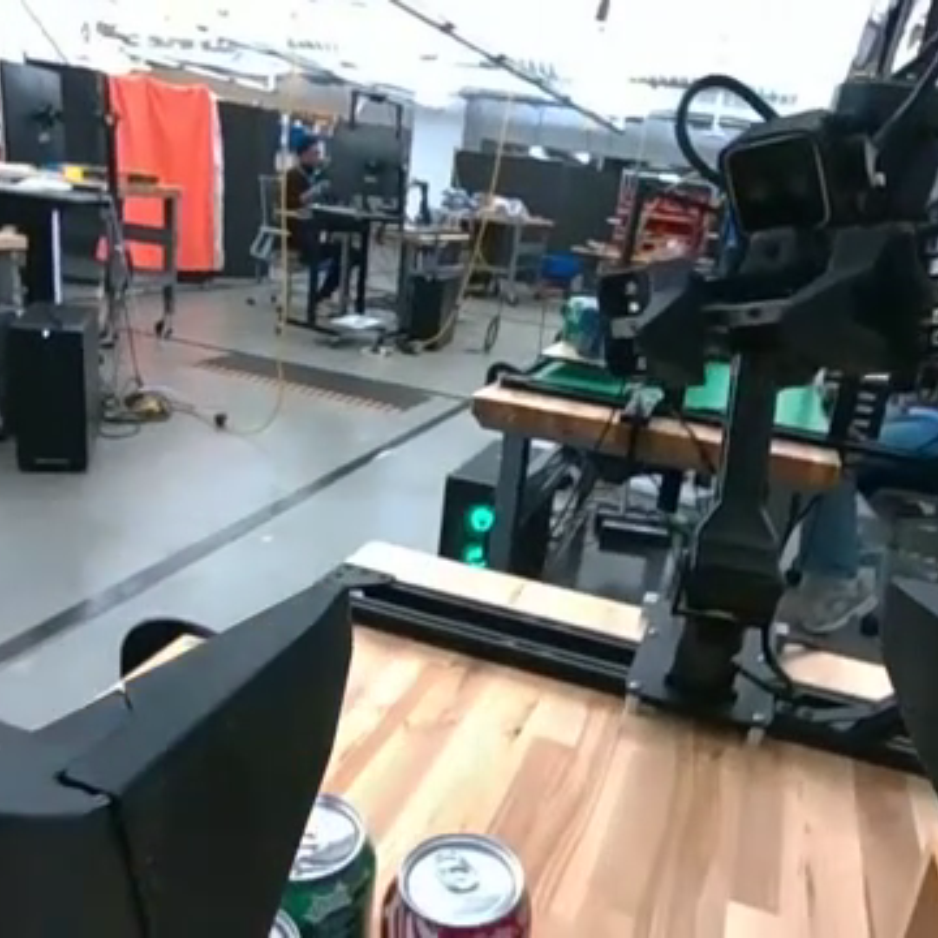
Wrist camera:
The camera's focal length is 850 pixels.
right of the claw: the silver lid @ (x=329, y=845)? no
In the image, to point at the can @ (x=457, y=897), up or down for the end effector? down
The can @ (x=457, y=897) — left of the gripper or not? yes
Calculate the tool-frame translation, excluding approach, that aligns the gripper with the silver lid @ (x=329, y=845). 10.8 cm left / 22.7 cm down
